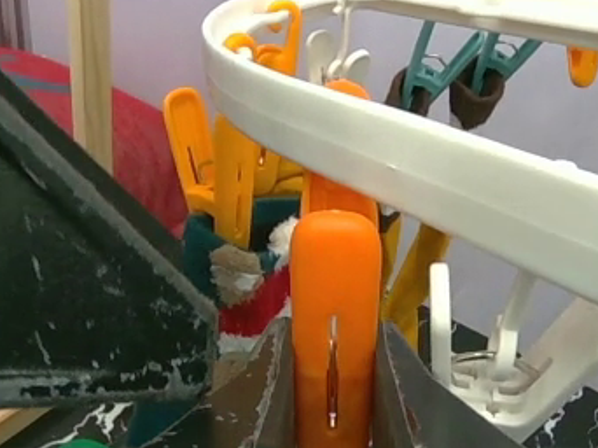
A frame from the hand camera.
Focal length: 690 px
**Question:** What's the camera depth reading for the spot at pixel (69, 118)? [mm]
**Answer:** 655 millimetres

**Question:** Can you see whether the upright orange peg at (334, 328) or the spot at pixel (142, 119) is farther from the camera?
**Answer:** the spot at pixel (142, 119)

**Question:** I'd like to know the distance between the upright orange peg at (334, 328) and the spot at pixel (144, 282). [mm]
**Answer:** 40 millimetres

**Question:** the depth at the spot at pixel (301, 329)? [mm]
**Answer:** 120 millimetres

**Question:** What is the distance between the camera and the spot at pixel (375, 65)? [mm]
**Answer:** 645 millimetres

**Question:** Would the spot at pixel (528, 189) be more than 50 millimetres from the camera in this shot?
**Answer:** yes

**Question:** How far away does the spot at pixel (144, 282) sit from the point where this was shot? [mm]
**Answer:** 90 millimetres

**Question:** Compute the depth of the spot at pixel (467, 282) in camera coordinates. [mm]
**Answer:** 704 millimetres

